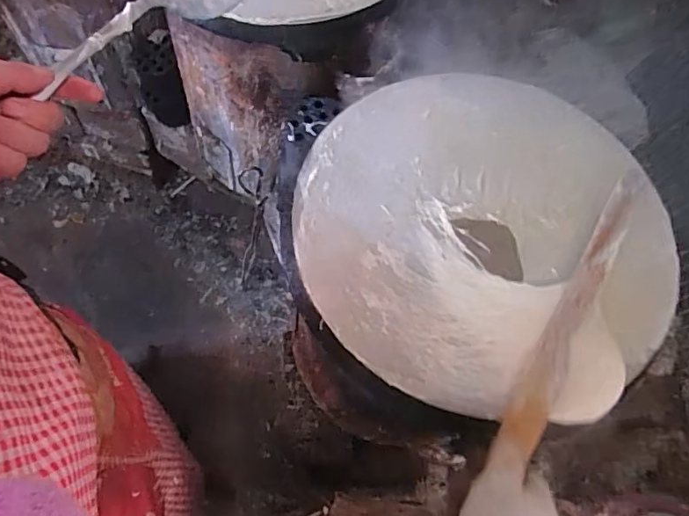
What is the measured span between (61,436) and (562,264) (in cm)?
45.1

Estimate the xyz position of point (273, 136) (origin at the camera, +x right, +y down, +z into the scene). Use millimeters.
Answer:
(-121, -206, 863)

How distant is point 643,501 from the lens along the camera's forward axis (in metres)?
0.654

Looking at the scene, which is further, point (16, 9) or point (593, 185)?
point (16, 9)

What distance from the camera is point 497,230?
53.2 cm

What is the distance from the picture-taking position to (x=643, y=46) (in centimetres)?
159.5

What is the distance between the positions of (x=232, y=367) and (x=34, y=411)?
1.074 meters

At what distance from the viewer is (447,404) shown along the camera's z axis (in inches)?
18.69

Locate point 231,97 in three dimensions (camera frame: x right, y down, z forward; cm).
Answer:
(-17.7, -25.1, 78.4)

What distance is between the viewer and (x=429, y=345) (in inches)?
19.22

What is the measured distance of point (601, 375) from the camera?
0.489 m

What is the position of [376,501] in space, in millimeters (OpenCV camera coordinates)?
(29, 238, 524)

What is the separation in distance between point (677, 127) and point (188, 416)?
154.5cm

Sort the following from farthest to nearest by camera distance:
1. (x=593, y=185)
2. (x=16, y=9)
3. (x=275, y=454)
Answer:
(x=275, y=454)
(x=16, y=9)
(x=593, y=185)

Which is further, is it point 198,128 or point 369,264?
point 198,128

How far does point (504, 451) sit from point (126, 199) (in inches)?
51.12

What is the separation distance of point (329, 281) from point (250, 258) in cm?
94.5

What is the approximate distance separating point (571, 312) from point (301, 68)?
1.464 feet

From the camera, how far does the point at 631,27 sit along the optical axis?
154.8 cm

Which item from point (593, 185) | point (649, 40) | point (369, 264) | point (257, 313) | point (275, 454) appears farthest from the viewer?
point (649, 40)

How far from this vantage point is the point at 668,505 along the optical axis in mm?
640

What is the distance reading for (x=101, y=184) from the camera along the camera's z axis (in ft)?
4.746

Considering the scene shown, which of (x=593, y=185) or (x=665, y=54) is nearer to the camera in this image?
(x=593, y=185)
